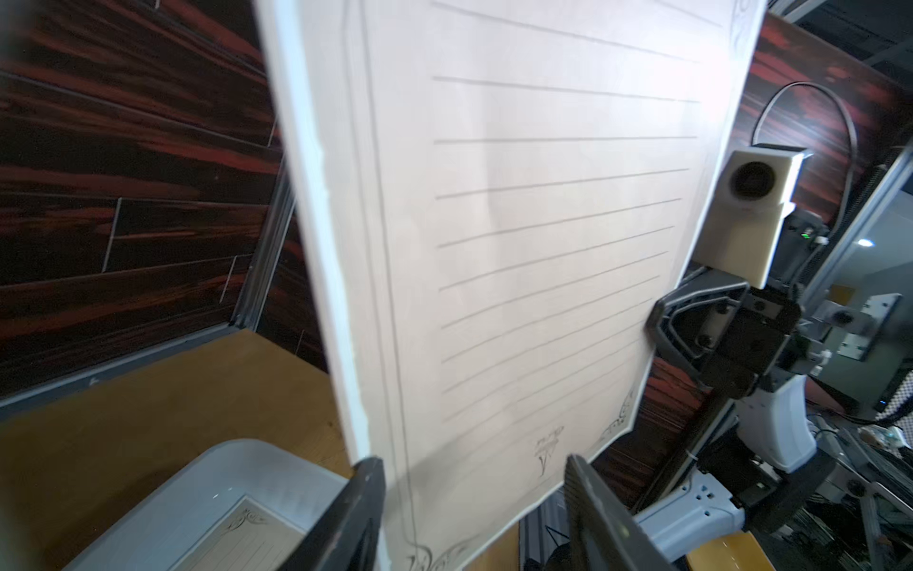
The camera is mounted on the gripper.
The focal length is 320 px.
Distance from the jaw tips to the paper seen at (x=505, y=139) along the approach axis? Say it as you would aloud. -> four centimetres
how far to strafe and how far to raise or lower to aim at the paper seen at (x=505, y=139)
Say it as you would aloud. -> one centimetre to the right, then eight centimetres up
